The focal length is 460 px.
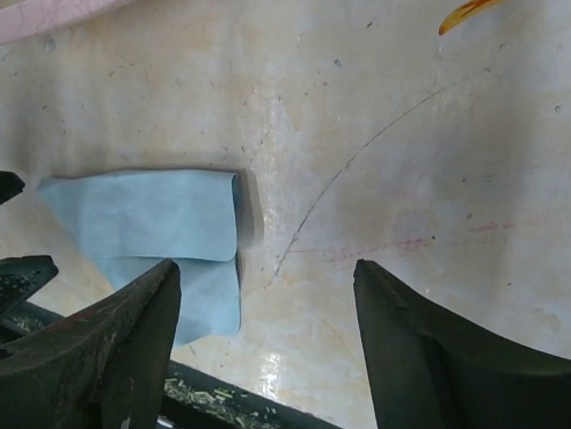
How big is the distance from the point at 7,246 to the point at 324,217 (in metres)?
0.23

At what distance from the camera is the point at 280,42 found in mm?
173

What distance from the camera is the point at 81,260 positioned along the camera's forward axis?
26.5cm

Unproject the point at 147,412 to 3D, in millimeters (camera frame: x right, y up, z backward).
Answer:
(-33, -47, -109)

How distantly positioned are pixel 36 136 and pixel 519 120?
24.7 centimetres

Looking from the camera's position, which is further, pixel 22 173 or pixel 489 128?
pixel 22 173

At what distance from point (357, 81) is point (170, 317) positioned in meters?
0.10

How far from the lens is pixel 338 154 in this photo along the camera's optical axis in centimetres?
17.3

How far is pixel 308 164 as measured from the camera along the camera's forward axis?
0.591 feet

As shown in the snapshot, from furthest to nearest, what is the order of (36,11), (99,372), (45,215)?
(45,215), (36,11), (99,372)

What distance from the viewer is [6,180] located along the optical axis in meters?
0.26

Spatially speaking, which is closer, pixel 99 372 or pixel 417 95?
pixel 99 372

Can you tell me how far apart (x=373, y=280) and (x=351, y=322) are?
71 millimetres

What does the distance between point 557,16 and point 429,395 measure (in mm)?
116

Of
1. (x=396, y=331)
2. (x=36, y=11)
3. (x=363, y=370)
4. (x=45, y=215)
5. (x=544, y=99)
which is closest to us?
(x=396, y=331)

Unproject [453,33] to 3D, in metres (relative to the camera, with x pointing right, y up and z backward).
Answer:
(0.054, 0.058, -0.144)

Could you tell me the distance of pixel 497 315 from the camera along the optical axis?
160mm

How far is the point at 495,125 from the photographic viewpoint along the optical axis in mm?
145

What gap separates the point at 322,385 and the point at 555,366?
6.03 inches

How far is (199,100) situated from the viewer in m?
0.20

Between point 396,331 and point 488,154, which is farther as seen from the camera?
point 488,154

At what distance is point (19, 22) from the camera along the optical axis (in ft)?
0.55

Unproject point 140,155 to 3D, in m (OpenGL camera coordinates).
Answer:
(-0.071, 0.029, -0.223)
